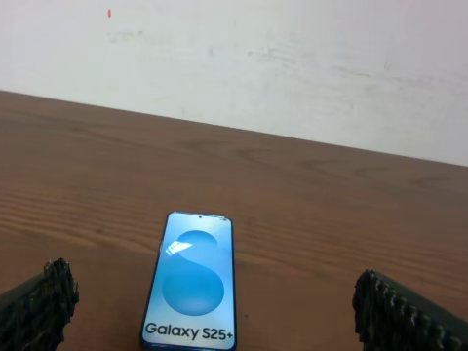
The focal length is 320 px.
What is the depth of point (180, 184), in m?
0.43
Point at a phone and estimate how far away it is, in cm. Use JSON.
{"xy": [189, 317], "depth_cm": 25.7}
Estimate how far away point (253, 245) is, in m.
0.35
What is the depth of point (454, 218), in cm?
46.2
